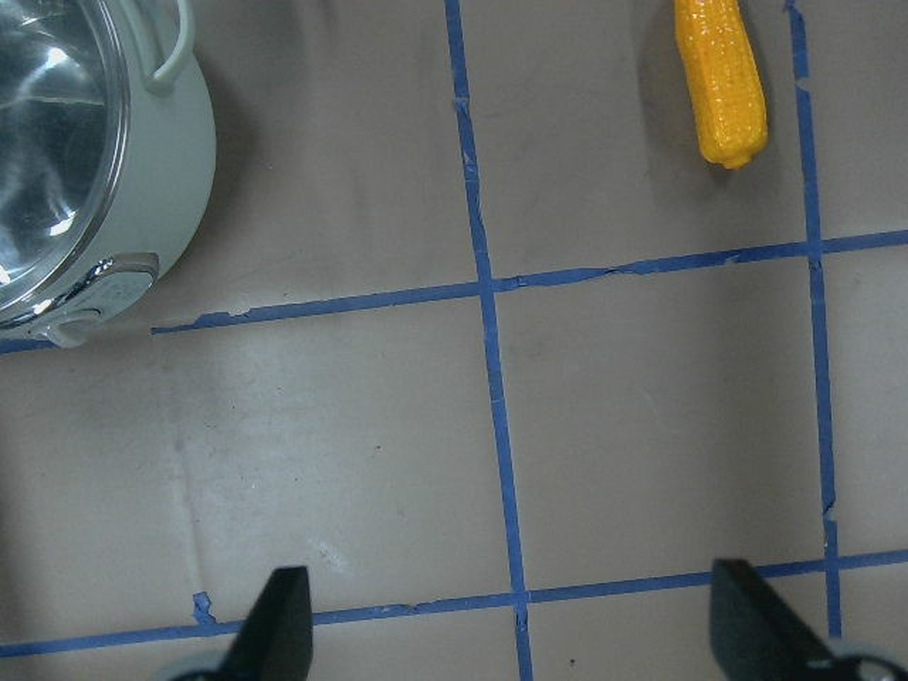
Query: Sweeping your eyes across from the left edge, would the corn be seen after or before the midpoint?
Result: After
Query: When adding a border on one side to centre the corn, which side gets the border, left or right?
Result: Right
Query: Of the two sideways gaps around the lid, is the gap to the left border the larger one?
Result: No
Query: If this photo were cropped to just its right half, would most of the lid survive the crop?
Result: No
